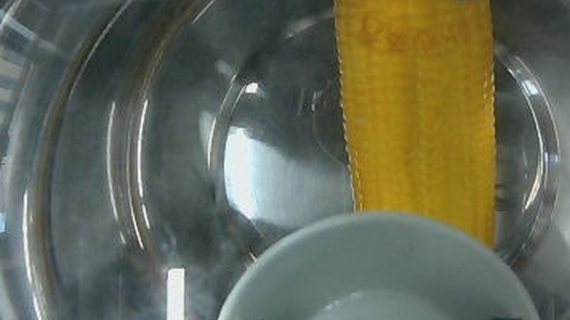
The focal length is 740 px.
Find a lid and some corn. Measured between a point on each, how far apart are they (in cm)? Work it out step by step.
Lid: pixel (122, 124), depth: about 26.1 cm
Corn: pixel (415, 47), depth: about 22.5 cm
Difference across the image: about 10.2 cm
Depth difference = 26.1 - 22.5 = 3.6 cm
Distance = sqrt(difference across the image^2 + depth difference^2) = sqrt(10.2^2 + 3.6^2) = 10.8 cm
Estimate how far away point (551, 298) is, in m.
0.28
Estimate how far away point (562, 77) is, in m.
0.27
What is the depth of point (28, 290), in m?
0.23
